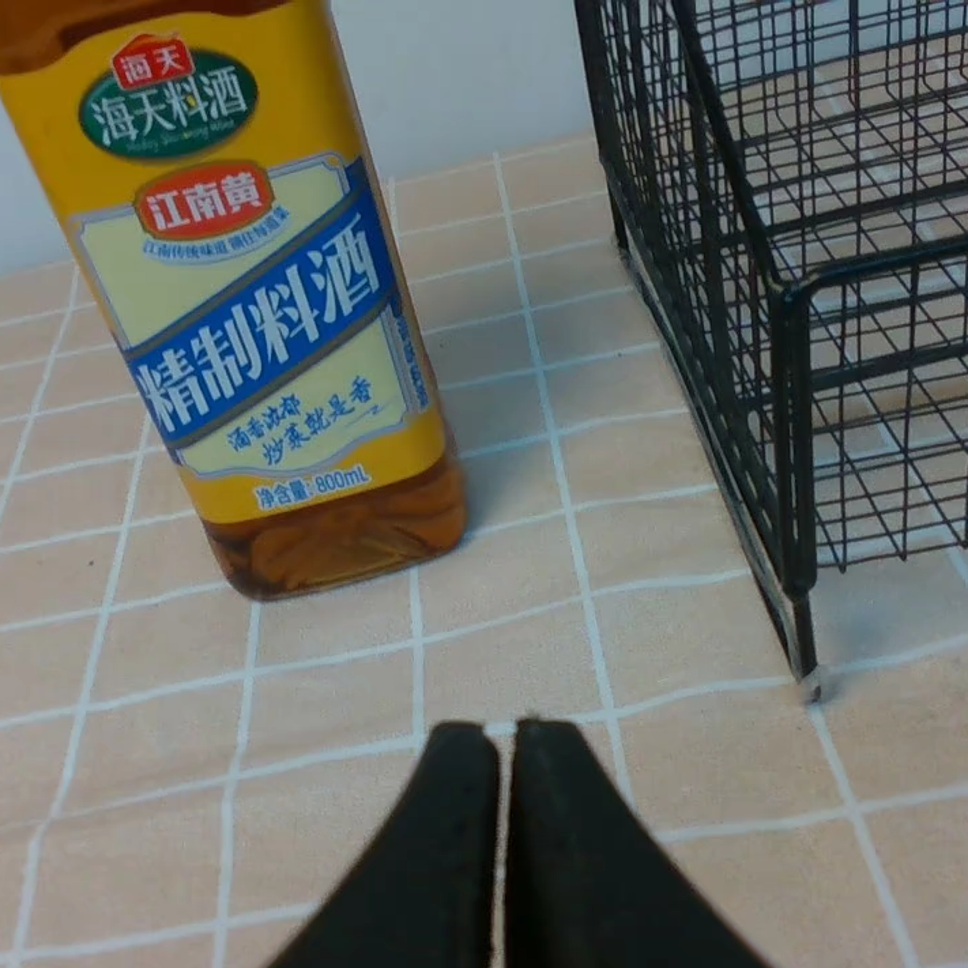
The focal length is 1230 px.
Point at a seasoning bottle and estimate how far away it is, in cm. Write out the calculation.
Pixel: (255, 272)
Opposite edges: (100, 307), (389, 224)
Apparent size = sqrt((389 - 100)**2 + (307 - 224)**2) = 301 px
Real size ~ 7.8 cm
Distance from the camera = focal length * real size / apparent size = 1230 * 7.8 / 301 = 31.9 cm
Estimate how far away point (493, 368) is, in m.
0.465
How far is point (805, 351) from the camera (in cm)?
24.8
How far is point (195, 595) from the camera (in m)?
0.401
